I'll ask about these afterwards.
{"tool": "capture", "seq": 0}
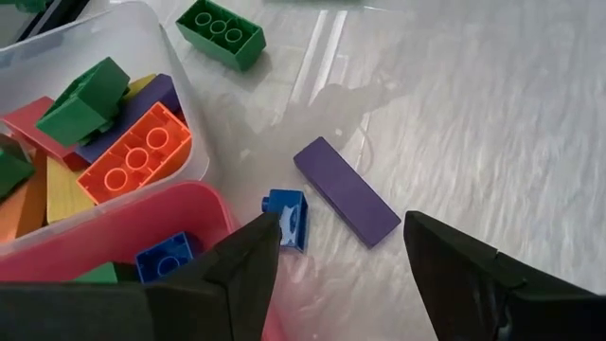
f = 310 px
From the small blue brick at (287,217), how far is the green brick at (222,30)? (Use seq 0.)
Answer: Roughly 6.1 inches.
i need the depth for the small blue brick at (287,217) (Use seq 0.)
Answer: Depth: 6.8 inches.
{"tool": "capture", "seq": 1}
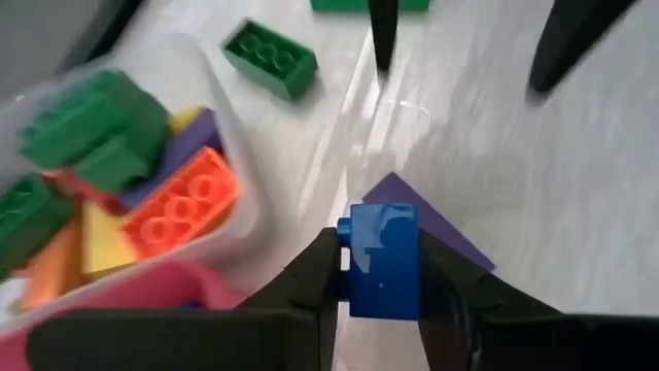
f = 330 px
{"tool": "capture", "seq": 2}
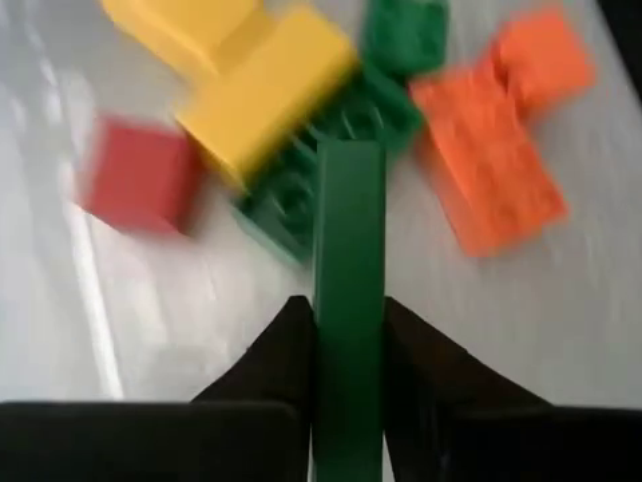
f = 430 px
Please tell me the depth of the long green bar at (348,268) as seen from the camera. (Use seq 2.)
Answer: It's 3.4 inches away.
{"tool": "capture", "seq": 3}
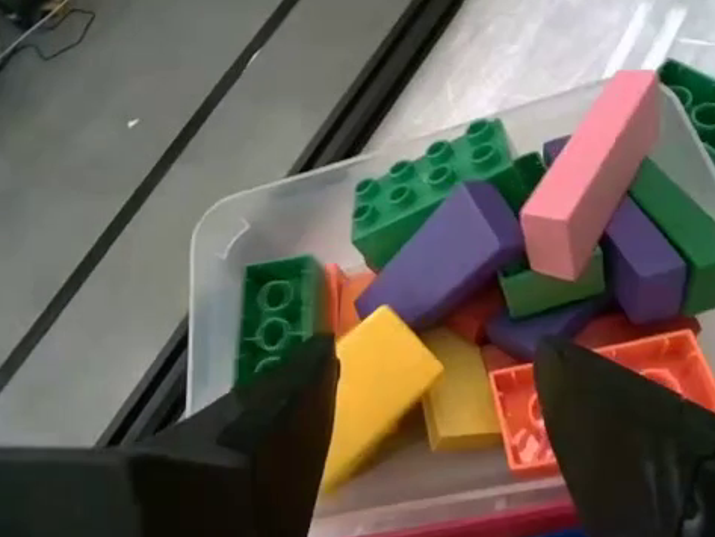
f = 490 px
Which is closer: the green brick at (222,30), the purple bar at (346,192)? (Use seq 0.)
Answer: The purple bar.
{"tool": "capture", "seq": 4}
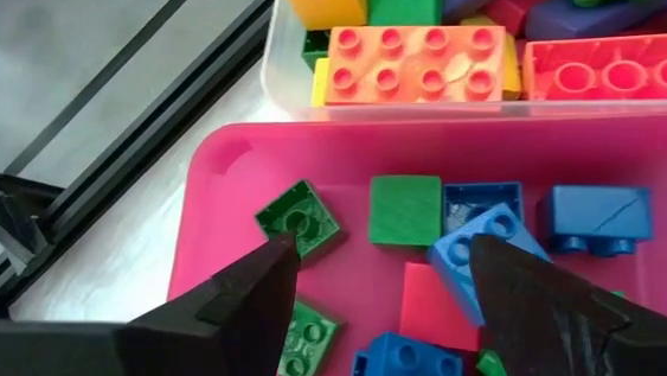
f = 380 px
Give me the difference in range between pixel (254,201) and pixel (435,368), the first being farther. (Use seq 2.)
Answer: Approximately 3.0 inches.
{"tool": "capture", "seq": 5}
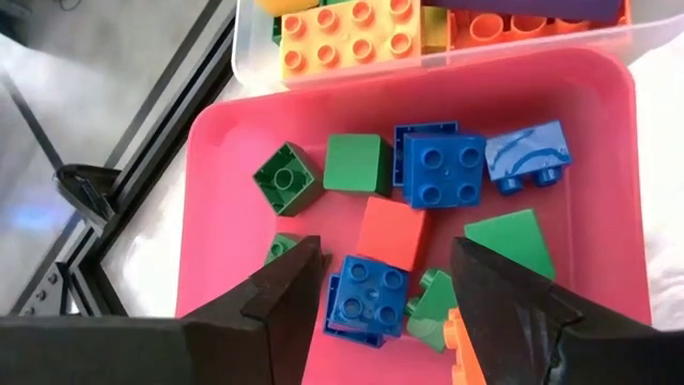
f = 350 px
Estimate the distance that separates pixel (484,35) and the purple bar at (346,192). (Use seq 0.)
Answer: They're about 6.8 inches apart.
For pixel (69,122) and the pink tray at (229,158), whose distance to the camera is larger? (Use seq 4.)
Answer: Pixel (69,122) is the farther one.
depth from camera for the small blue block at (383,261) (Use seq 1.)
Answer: 3.6 inches, roughly.
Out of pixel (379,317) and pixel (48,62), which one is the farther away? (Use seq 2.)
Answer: The farther one is pixel (48,62).
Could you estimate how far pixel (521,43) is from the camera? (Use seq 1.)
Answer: Its depth is about 8.9 inches.
